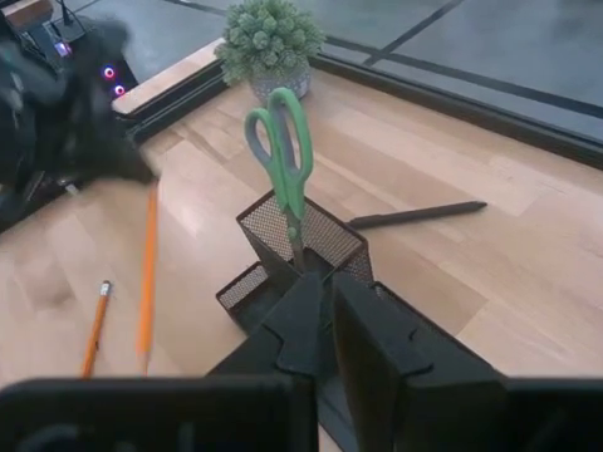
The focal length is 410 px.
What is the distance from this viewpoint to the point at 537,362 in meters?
0.311

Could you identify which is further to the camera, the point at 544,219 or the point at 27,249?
the point at 27,249

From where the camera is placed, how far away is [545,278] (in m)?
0.354

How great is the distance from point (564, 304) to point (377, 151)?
270 millimetres

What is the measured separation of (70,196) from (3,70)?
0.374 meters

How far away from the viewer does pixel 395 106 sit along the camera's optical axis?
0.571m

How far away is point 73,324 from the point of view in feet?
1.455

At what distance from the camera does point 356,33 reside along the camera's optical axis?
9.552 feet

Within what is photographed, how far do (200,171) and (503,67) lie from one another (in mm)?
2220

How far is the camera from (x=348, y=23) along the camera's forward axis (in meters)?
3.047

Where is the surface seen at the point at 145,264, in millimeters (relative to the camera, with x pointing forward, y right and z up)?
(476, -186, -45)

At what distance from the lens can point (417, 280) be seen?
0.382m

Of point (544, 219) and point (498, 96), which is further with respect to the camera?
point (498, 96)

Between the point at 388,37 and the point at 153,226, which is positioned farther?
the point at 388,37

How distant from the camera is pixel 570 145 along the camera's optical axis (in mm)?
427

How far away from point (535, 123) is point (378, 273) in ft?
0.848

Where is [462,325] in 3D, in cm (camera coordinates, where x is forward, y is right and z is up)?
(34.3, 13.6, -8.4)

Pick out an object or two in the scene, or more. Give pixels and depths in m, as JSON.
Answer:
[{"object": "pencil", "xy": [147, 276], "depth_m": 0.456}]
